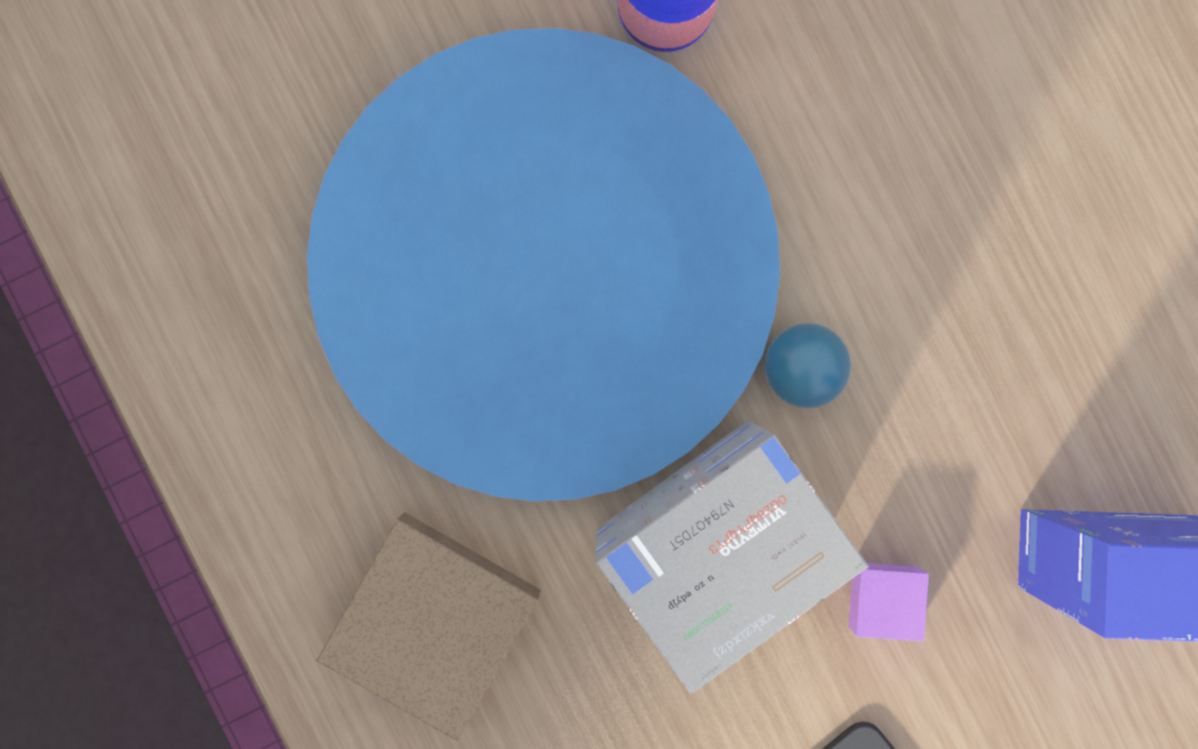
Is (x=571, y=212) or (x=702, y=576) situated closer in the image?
(x=702, y=576)

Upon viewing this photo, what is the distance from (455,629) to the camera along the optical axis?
0.998m

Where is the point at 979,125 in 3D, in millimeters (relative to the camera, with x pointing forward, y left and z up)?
(1036, -193, 126)

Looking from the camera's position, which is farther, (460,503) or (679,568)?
(460,503)

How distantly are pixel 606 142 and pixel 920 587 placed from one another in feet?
0.893

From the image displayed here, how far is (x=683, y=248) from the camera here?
103.2 centimetres

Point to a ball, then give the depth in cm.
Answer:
(808, 365), 99.5 cm

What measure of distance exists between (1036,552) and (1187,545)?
13.8cm

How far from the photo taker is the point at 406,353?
102.9cm

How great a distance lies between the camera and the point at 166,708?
64.75 inches

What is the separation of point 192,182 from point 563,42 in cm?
20.2

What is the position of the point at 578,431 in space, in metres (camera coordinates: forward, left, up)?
(1.029, 0.010, -0.029)

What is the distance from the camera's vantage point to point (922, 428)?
1038 mm

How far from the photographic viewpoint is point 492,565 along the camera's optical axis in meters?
1.029

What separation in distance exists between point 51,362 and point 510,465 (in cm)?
86.9

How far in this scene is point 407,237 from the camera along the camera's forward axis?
103.2 cm

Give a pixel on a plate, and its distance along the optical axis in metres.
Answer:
(543, 264), 1.033 metres

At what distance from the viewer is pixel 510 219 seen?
1.033 m
